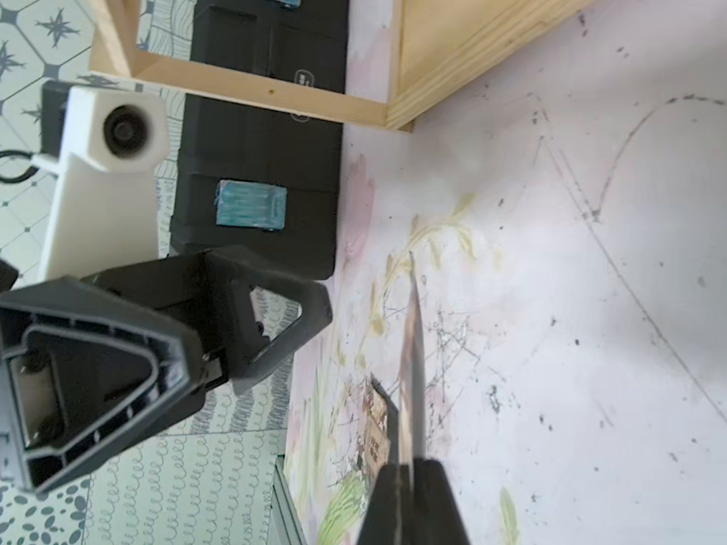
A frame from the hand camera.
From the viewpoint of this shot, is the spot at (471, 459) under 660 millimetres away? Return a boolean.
true

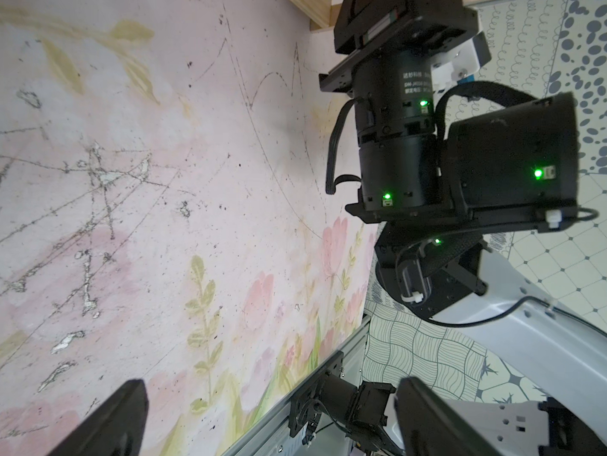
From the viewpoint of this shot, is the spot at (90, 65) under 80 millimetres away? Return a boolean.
false

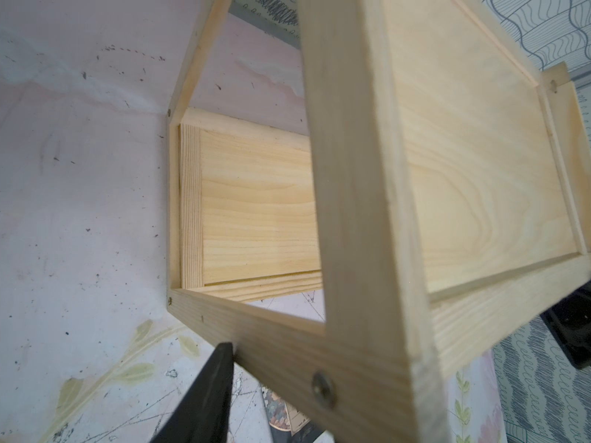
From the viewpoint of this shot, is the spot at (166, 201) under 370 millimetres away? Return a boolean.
true

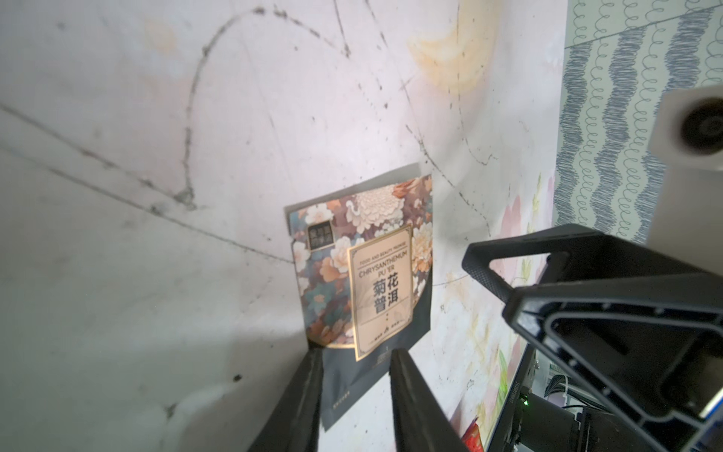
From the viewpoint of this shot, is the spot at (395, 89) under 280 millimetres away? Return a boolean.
true

